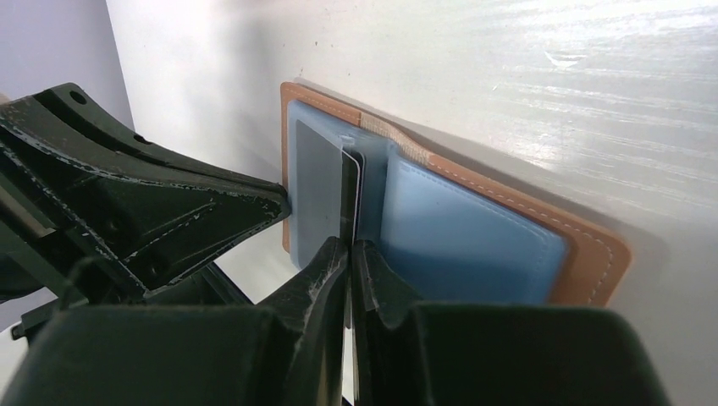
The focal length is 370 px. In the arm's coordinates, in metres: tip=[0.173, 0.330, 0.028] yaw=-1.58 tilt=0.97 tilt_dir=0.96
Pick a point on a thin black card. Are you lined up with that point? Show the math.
Thin black card: at (350, 191)
Going straight down, the gripper lands at: (350, 246)
Gap right in the picture ≈ -0.004 m
Gap up in the picture ≈ 0.022 m
Picture right, in the arm's axes = (cos(yaw), sin(yaw)) = (cos(-1.58), sin(-1.58)) = (-0.009, -1.000)
Picture up, in the arm's axes = (-sin(yaw), cos(yaw)) = (1.000, -0.009)
Move = gap right × picture right + gap up × picture up = -0.004 × (-0.009, -1.000) + 0.022 × (1.000, -0.009) = (0.022, 0.004) m
Target = tip + move = (0.173, 0.330) + (0.022, 0.004) = (0.195, 0.334) m
Distance to move = √(0.022² + 0.004²) = 0.022 m
Lined up (within 0.02 m)? 0.022 ≥ 0.02, so no
